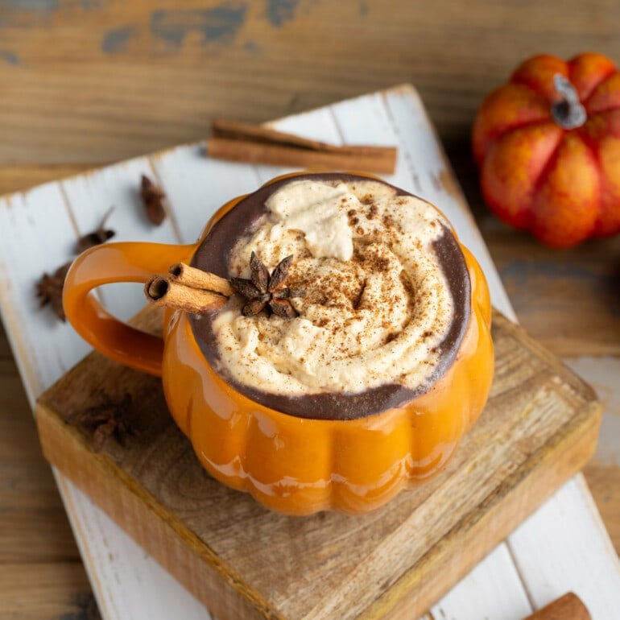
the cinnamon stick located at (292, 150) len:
8.1 cm
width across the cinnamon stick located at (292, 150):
1.3 cm
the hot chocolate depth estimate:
45.4 cm
